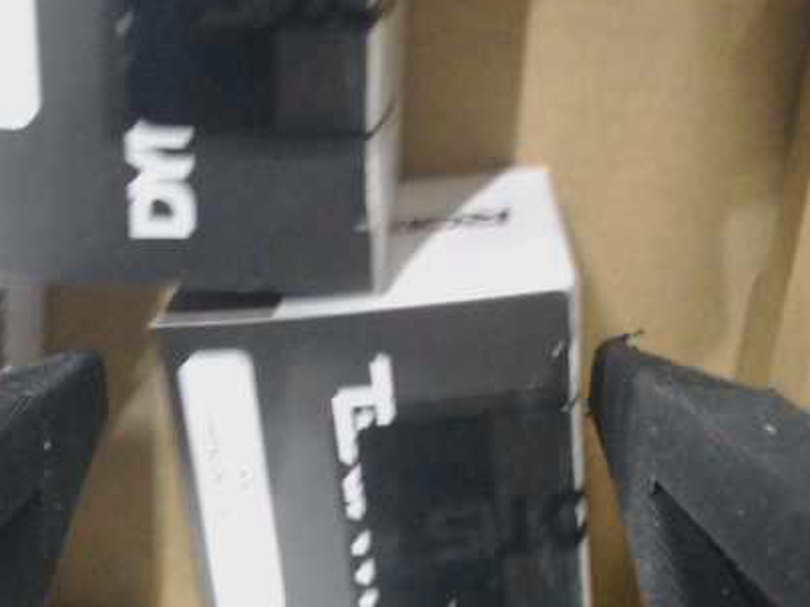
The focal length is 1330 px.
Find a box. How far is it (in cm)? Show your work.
Pixel: (382, 443)
Edges: (191, 500), (579, 442)
Apparent span = √((579 - 191)² + (500 - 442)²) = 392 px
True span ≈ 4.7 cm
Distance = focal length · true span / apparent span = 1330 · 4.7 / 392 = 15.9 cm
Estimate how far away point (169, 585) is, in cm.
22.1
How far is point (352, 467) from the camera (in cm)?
15.7
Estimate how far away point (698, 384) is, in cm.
13.4
